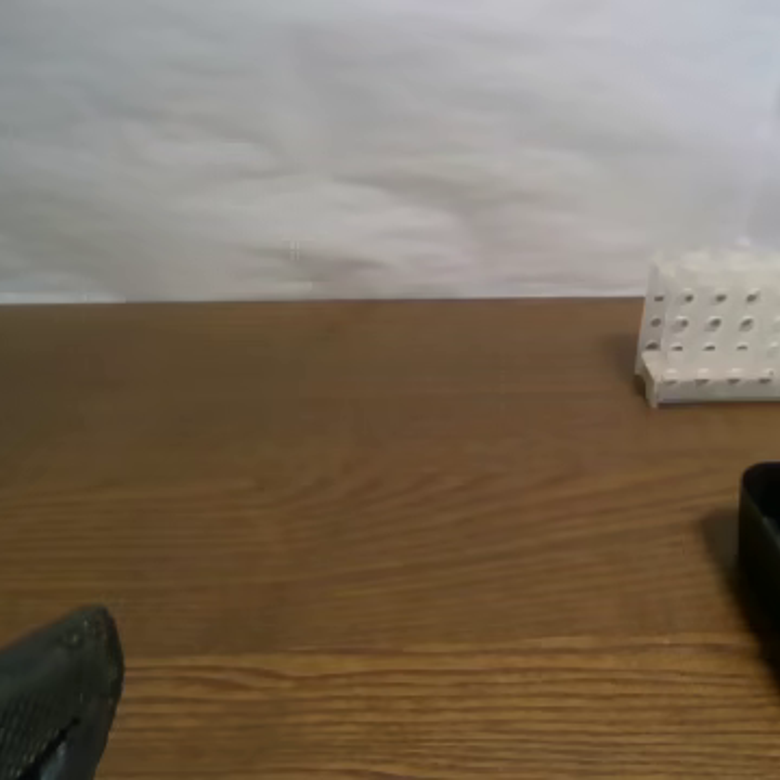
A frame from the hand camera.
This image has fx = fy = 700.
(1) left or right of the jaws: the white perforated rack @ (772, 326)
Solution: Right
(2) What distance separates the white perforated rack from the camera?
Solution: 45.6 centimeters
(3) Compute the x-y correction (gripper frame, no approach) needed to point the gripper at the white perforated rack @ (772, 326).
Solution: Right: 19.4 centimeters and down: 8.9 centimeters
